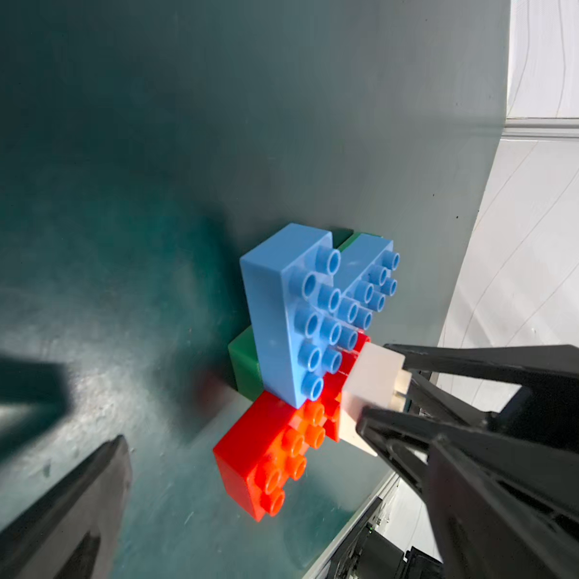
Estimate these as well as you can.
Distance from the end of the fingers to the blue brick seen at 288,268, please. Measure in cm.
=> Around 5.5 cm.
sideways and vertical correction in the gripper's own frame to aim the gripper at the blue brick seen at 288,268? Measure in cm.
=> 0.3 cm to the right / 4.5 cm up.
